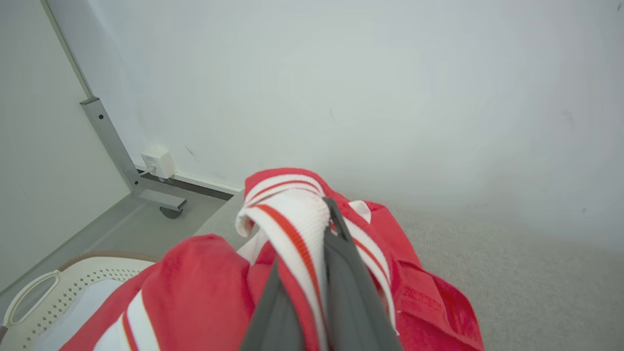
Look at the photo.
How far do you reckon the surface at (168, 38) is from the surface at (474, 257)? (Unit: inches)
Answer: 27.3
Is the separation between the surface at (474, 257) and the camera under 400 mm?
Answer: yes
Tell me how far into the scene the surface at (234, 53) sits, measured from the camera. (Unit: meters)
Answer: 0.498
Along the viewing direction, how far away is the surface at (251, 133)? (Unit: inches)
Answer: 24.3
